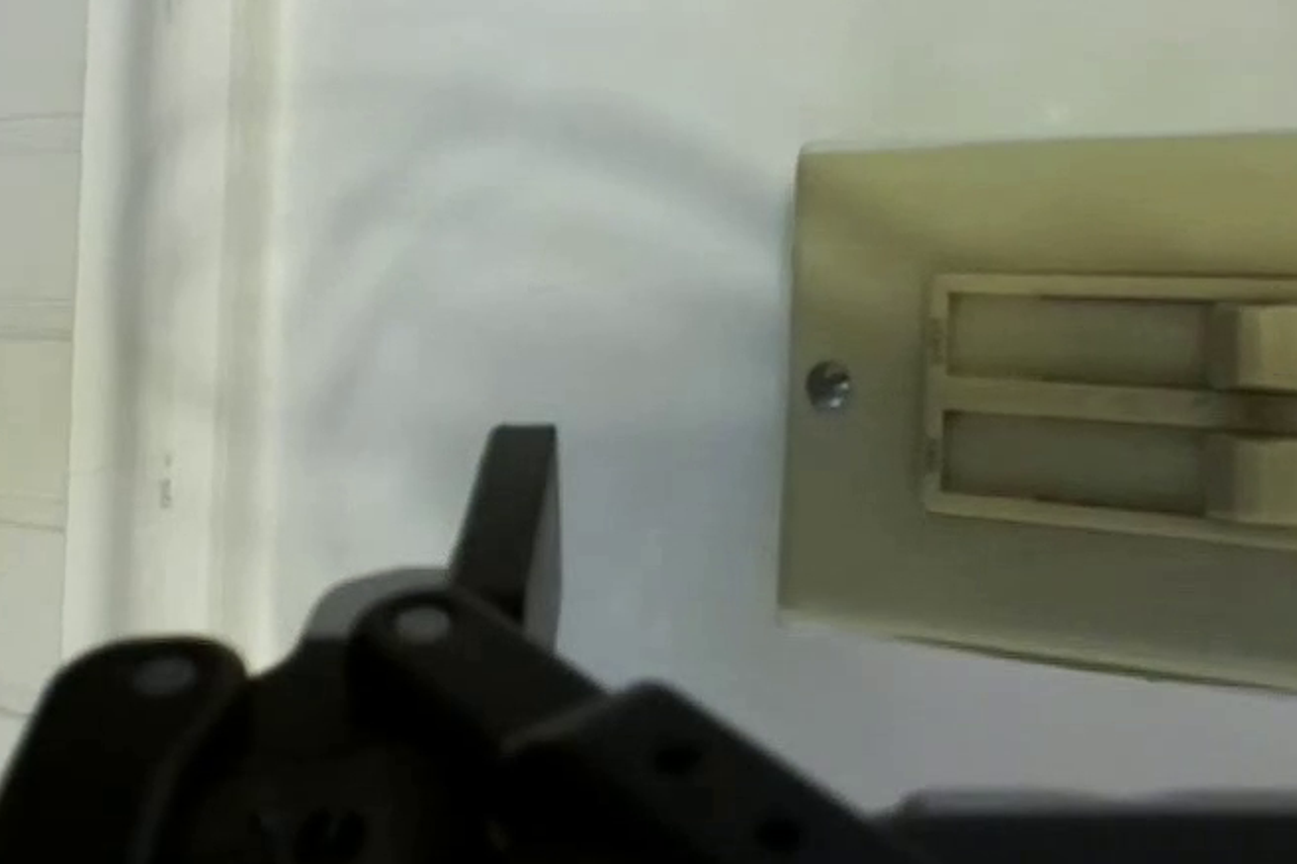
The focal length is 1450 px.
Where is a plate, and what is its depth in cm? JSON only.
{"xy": [1248, 210], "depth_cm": 18.4}
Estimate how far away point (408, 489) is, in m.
0.296
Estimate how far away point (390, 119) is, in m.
0.299
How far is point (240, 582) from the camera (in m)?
0.310
